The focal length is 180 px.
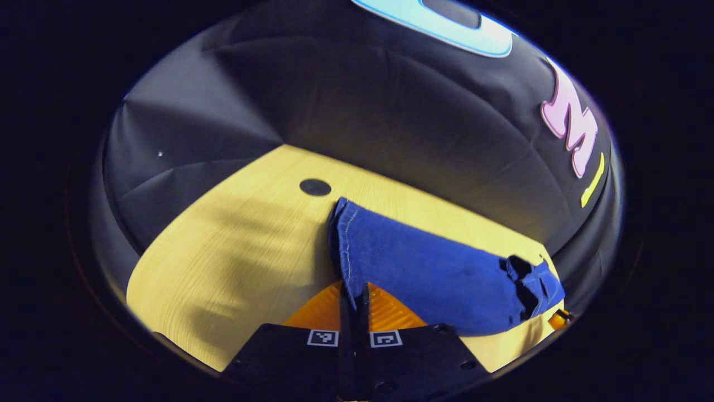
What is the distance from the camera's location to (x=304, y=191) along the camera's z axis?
275 millimetres

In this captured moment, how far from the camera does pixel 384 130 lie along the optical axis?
28.8 centimetres

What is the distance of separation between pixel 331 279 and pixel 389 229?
11.5 centimetres

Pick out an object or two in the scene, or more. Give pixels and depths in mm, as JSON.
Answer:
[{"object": "jeans", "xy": [424, 273], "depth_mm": 205}, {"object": "wooden bench", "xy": [223, 245], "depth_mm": 159}]

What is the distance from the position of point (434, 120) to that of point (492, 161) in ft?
0.52

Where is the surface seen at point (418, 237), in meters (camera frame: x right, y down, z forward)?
(0.095, 0.057, 0.256)

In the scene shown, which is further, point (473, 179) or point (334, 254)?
point (473, 179)

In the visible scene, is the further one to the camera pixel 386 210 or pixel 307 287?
pixel 386 210

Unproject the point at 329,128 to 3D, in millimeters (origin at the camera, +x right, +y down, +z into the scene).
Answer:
(-51, -161, 306)

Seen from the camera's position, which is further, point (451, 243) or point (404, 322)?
point (451, 243)

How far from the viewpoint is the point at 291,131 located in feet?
1.06

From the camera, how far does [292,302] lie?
141 mm

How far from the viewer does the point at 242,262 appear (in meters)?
0.15

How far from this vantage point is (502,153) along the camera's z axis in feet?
0.81

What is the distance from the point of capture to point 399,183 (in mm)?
385

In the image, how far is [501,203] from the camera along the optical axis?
34.7 cm

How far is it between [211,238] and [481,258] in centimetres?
42.1

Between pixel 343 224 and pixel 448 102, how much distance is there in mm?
268
